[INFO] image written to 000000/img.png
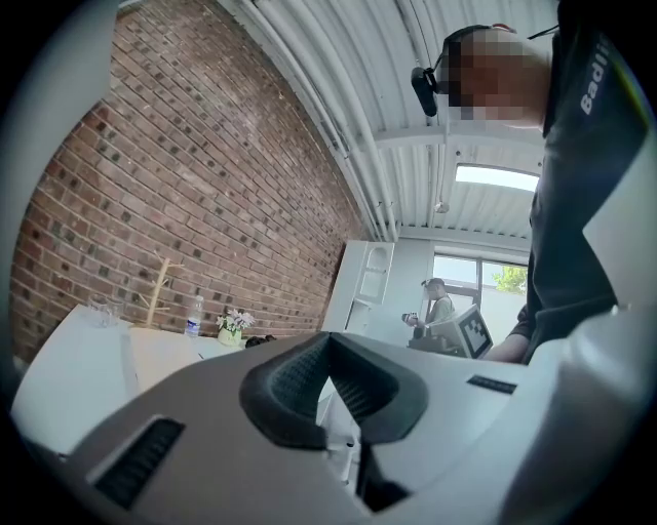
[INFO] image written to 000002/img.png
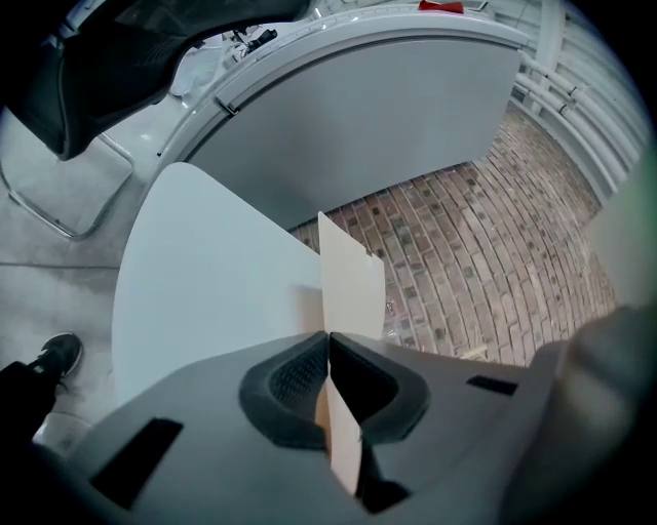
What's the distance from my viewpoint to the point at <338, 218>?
Approximately 71.2 cm.
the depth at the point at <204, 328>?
Approximately 6.4 cm.
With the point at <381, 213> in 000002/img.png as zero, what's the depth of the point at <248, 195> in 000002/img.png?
Approximately -17.4 cm.
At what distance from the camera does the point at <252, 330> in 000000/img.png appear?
Approximately 92.5 cm.
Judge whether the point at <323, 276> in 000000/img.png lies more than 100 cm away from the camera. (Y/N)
Y.
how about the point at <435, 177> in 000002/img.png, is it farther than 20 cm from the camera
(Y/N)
Y.
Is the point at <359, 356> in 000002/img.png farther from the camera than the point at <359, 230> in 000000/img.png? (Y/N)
N.
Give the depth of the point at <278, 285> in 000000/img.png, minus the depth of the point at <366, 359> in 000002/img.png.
103.1 cm.
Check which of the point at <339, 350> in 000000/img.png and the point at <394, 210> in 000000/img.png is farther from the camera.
The point at <394, 210> in 000000/img.png.
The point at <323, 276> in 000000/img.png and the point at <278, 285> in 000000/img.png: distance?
Approximately 59.5 cm.
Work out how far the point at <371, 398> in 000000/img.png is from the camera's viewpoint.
Approximately 6.3 cm.
